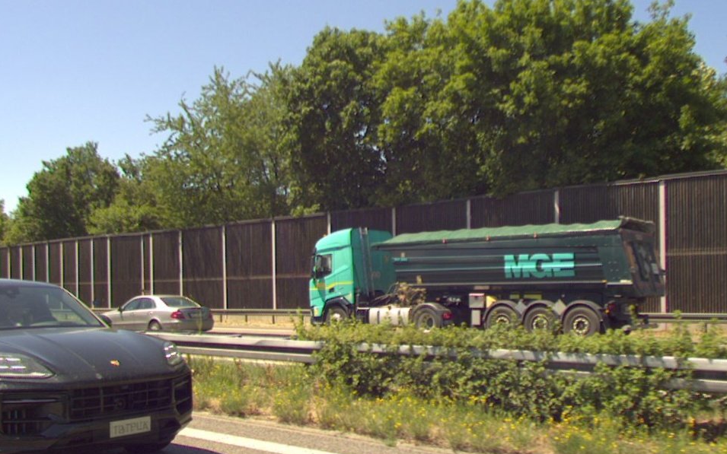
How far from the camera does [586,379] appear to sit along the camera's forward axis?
765 centimetres

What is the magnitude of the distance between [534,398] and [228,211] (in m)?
36.2

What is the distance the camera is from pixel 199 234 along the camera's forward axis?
43.8m

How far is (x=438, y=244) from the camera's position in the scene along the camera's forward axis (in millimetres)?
23624

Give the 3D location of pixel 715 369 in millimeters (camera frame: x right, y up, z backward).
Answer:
(3180, -1265, -6909)

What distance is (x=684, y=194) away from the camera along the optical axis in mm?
26944

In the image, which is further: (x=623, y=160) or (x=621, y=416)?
(x=623, y=160)

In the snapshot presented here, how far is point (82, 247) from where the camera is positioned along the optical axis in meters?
50.3

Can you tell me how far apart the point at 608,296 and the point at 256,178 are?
25963mm

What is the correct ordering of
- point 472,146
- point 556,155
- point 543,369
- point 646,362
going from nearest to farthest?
point 646,362 → point 543,369 → point 556,155 → point 472,146

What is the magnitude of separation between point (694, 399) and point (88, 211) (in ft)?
166

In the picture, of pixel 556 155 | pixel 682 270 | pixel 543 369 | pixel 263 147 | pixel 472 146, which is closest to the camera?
pixel 543 369

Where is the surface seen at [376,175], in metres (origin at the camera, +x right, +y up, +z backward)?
(0.59, 2.39, -36.62)

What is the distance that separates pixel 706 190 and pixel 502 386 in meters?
21.1

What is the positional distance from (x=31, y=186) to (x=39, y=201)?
2430 millimetres

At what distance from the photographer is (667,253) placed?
1929cm

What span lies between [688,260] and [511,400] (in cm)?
1256

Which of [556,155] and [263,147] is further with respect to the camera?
[263,147]

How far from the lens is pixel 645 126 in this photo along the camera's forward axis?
29.4m

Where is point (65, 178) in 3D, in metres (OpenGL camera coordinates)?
(-21.58, 3.43, -54.71)

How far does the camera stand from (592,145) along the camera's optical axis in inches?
1182

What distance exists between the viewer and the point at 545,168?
31.5m
